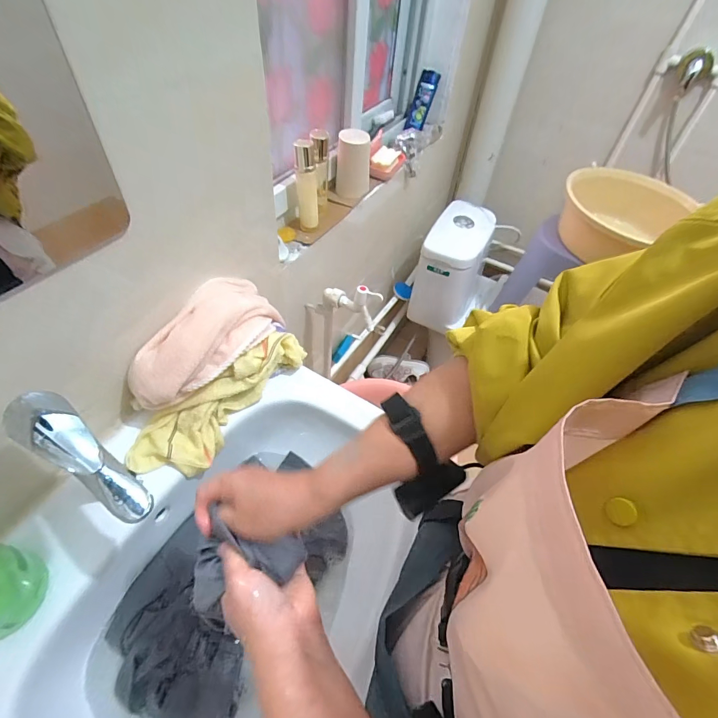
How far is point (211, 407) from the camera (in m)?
0.51
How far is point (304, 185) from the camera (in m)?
0.75
